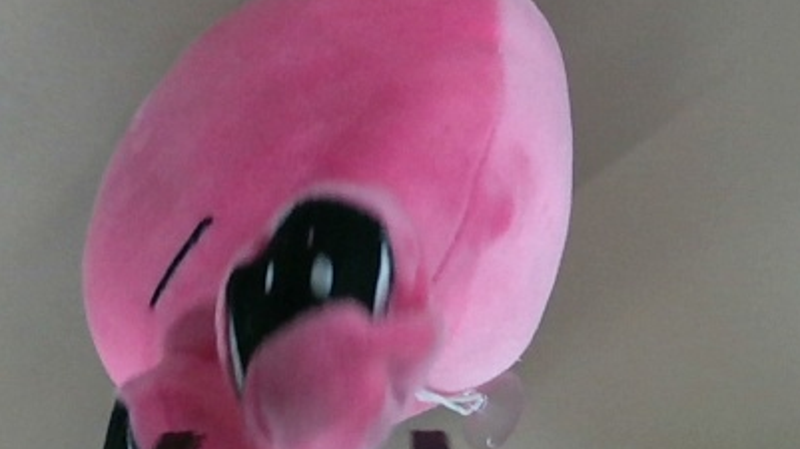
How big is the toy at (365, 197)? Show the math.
True size ~ 15.9 cm
Opposite edges: (130, 414), (550, 28)
Apparent size = sqrt((550 - 130)**2 + (414 - 28)**2) = 570 px
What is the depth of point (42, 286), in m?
0.369
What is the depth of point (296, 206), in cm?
16.3
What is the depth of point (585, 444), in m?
0.420
